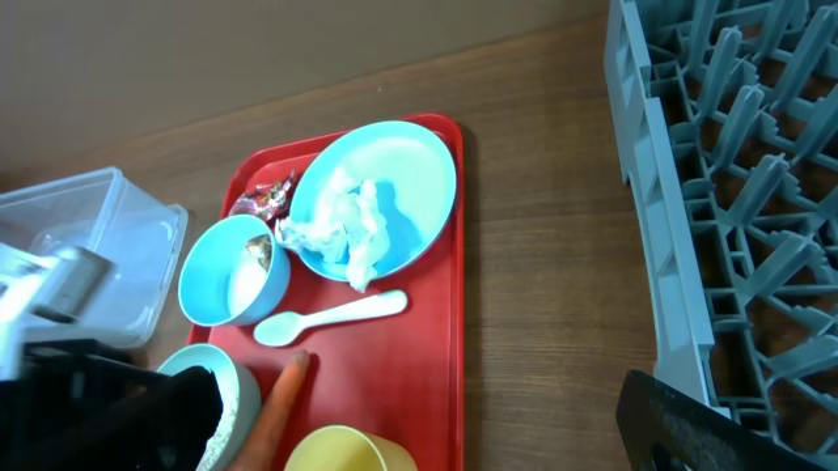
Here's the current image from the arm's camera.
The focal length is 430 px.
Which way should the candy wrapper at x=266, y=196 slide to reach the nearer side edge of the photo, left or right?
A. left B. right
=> A. left
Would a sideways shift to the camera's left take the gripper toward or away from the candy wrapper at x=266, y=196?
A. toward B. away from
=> A. toward
